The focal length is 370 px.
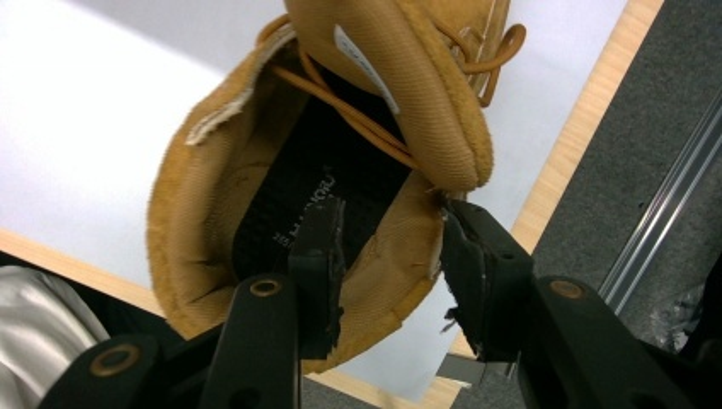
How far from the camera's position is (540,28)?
255mm

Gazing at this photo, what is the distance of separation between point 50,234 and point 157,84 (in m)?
0.131

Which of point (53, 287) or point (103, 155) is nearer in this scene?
point (103, 155)

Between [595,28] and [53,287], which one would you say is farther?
[53,287]

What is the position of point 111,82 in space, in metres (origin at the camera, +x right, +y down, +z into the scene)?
(-0.168, -0.082, 0.248)

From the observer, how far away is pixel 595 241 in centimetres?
94.8

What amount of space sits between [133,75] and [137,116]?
2.7 centimetres

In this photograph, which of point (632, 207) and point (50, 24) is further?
point (632, 207)

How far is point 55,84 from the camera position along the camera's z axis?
24.7 cm

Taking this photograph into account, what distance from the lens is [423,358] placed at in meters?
0.283

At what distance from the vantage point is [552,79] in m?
0.260

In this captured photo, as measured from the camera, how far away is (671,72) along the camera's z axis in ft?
2.962

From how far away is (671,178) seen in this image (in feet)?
3.076

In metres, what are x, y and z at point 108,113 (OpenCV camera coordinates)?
(-0.172, -0.062, 0.251)

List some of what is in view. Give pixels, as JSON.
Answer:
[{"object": "black insole", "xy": [297, 205]}]

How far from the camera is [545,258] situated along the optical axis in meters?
0.943

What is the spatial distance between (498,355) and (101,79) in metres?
0.290

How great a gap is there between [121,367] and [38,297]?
35.5 cm
